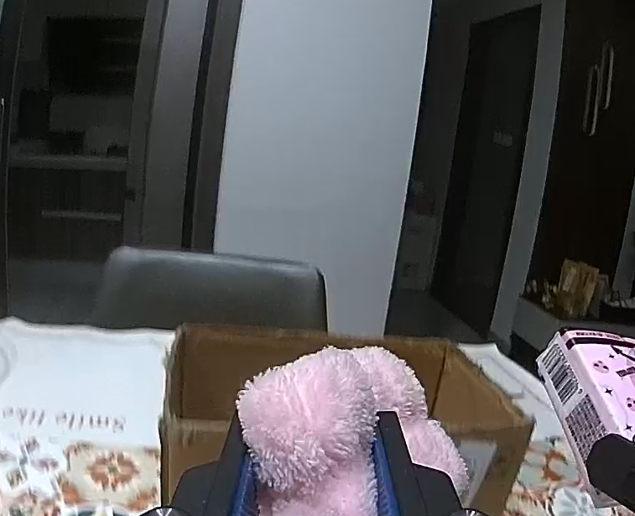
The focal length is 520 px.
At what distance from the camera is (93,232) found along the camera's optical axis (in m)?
2.99

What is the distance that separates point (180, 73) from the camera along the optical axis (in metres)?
1.55

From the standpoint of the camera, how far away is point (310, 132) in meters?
1.53

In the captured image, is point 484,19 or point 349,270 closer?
point 349,270

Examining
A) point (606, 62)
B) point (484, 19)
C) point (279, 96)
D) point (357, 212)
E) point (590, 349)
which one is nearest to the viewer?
point (590, 349)

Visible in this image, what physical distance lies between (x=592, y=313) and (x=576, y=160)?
832 mm

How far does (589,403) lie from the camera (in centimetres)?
16.3

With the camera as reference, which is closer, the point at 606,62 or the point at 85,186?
the point at 606,62

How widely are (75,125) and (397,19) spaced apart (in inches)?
88.35

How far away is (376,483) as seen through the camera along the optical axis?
4.08 inches

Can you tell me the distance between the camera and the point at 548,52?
2.55 metres

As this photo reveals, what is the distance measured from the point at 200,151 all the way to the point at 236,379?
3.930 ft

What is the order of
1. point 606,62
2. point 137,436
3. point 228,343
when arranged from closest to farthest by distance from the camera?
point 228,343, point 137,436, point 606,62

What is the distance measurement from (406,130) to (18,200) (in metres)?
2.50

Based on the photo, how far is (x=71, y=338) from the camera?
0.68 metres

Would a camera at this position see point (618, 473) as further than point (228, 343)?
No

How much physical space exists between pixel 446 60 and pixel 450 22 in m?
0.31

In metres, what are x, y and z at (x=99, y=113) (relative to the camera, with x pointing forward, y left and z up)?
(2.910, 1.340, 0.910)

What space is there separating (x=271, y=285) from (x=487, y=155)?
2.82 metres

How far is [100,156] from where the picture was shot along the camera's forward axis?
2918mm

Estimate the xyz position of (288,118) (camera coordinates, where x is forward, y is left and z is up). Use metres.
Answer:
(1.506, 0.087, 0.417)

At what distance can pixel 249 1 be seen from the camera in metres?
1.40

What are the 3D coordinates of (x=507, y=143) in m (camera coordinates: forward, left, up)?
(3.020, -1.178, 0.729)
